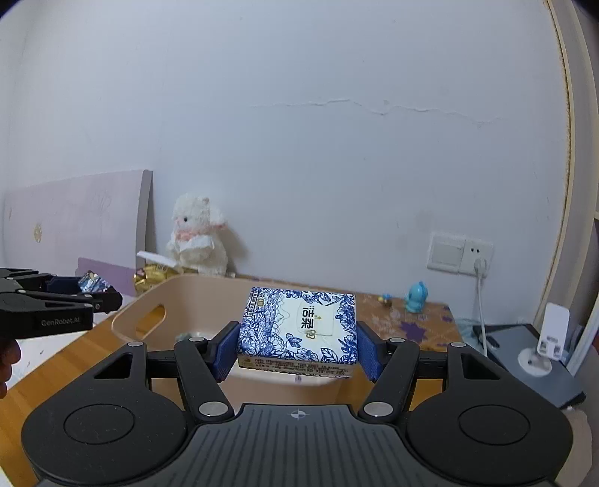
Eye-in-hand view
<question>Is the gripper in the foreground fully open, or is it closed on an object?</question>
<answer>Closed on an object</answer>
<question>Camera distance of the point at (526,368)? (Unit: centimeters) Format: JSON</question>
<answer>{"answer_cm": 42.4}</answer>
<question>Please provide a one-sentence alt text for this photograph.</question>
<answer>A black robotic gripper holds a blue-and-white floral package in front of a beige basket on a table against a pale wall.</answer>
<question>From the camera's point of view, is the probably compressible blue-floral tissue pack seen at (298,330) more than 8 cm away? Format: JSON</question>
<answer>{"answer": true}</answer>
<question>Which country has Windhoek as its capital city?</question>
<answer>Namibia</answer>
<question>How far back from the lens is the point at (280,175)? (Unit: centimeters) Format: JSON</question>
<answer>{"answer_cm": 65.7}</answer>
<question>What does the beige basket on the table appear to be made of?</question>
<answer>Plastic</answer>
